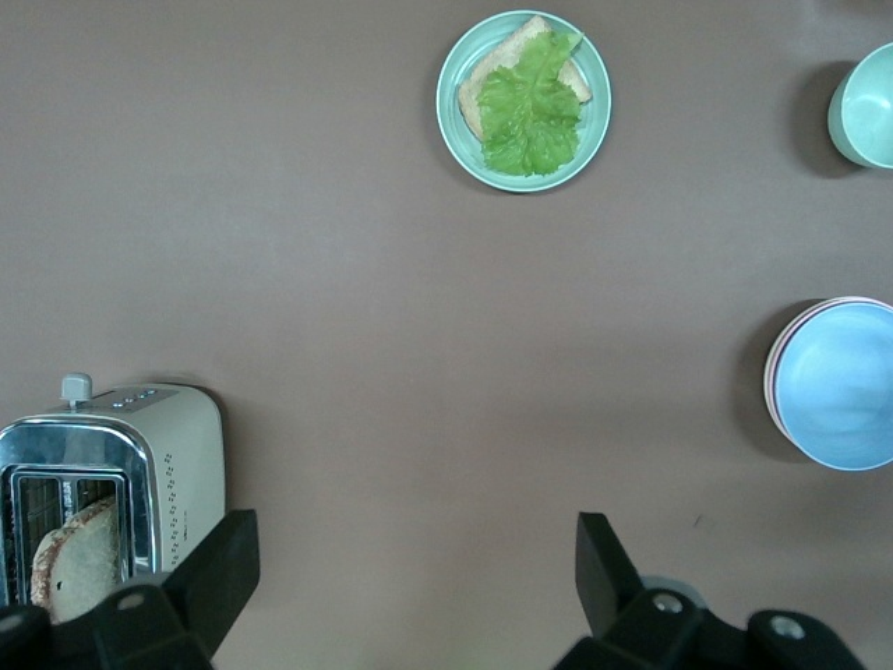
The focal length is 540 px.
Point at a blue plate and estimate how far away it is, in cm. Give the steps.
Pixel: (832, 387)
Endpoints: (833, 304), (833, 466)
Size in the image = 466 - 304 = 162 px
Physical size ≈ 20.2 cm
Distance = focal length · physical size / size in the image = 540 · 20.2 / 162 = 67.3 cm
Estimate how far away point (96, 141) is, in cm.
62.8
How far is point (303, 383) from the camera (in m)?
0.665
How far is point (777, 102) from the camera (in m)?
0.643
